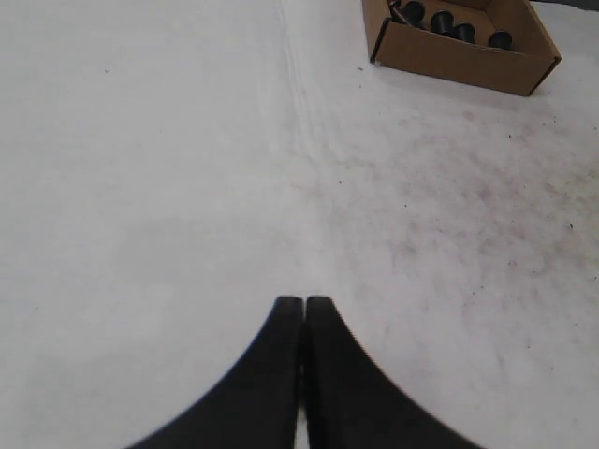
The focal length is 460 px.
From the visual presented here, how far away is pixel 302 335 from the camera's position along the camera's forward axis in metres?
0.10

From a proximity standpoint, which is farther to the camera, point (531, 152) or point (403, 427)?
point (531, 152)

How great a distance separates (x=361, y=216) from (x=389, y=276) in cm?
4.2

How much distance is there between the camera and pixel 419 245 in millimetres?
271

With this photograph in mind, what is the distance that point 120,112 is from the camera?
0.28m

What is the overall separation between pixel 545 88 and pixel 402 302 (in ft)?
0.98

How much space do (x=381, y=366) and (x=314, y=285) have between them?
0.163 ft

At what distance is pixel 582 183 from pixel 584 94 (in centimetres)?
14.0

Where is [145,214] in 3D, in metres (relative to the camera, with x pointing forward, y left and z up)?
(0.242, 0.081, -0.005)

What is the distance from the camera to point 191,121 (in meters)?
0.29

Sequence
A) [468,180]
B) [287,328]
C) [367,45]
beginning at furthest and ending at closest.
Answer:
[367,45] > [468,180] > [287,328]

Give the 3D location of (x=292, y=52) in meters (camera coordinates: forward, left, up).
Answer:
(0.372, 0.006, 0.122)

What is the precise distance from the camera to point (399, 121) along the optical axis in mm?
346

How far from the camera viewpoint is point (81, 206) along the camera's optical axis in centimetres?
23.6

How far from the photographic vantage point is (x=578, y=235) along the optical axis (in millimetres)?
310

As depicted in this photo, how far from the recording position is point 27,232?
220 mm

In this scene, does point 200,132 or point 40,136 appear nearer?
point 40,136

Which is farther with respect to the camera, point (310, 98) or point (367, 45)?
point (367, 45)

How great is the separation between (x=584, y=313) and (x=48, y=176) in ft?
1.00

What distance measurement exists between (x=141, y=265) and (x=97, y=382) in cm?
5.6

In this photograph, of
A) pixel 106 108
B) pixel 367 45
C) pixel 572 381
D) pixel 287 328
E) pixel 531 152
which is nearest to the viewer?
pixel 287 328

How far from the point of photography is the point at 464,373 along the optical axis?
8.86 inches

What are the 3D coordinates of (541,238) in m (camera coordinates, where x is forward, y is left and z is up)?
(0.299, -0.154, -0.022)
